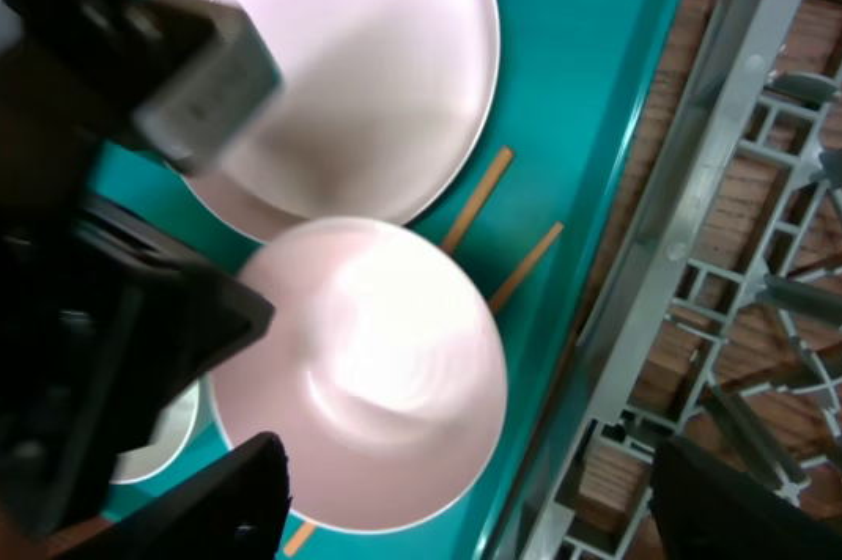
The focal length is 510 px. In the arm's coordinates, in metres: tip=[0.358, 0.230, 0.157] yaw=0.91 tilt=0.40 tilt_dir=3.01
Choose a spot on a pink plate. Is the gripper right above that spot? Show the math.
Pink plate: at (370, 378)
Spot straight below the gripper: (537, 319)
Error right in the image ~ -0.075 m
Error up in the image ~ -0.026 m
Image right, in the arm's axes = (cos(yaw), sin(yaw)) = (cos(0.91), sin(0.91)) = (0.614, 0.790)
Image up, in the arm's axes = (-sin(yaw), cos(yaw)) = (-0.790, 0.614)
Move = error right * image right + error up * image up = -0.075 * (0.614, 0.790) + (-0.026) * (-0.790, 0.614) = (-0.026, -0.075) m
New position = tip + move = (0.358, 0.230) + (-0.026, -0.075) = (0.332, 0.155) m
Distance to move = sqrt((-0.026)**2 + (-0.075)**2) = 0.079 m
Lined up (within 0.02 m)? 0.079 >= 0.02, so no
